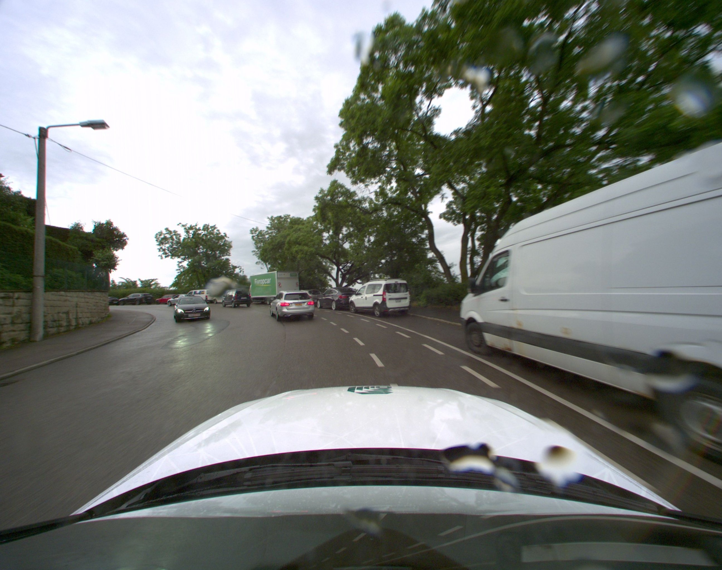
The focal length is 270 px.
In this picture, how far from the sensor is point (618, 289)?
2871mm

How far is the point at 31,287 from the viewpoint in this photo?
10375 millimetres

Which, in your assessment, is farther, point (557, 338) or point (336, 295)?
point (336, 295)

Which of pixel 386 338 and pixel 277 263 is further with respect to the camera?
pixel 277 263

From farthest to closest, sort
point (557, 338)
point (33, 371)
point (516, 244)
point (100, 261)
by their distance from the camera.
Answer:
point (100, 261), point (33, 371), point (516, 244), point (557, 338)

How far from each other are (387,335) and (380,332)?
1.95ft

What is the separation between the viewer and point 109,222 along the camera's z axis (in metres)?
17.2

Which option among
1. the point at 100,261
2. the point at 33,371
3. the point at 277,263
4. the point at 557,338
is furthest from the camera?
the point at 277,263

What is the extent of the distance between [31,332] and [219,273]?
113 ft

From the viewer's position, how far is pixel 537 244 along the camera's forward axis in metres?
4.05

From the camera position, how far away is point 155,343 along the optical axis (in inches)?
370

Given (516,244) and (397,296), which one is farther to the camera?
(397,296)

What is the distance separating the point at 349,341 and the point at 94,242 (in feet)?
59.9

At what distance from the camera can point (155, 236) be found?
1656 inches

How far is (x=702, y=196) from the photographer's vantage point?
2246 mm

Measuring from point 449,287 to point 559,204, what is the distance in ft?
34.2

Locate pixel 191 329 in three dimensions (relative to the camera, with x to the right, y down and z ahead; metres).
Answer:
(-8.39, 2.17, 12.99)

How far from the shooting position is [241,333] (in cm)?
1038

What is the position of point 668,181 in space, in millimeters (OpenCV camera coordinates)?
(2796, -933, 2497)

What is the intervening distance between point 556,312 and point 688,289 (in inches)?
54.3

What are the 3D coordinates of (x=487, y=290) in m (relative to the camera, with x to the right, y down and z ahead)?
(2.37, 0.13, 5.28)

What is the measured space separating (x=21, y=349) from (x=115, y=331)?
12.5 feet

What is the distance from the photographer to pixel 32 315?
386 inches
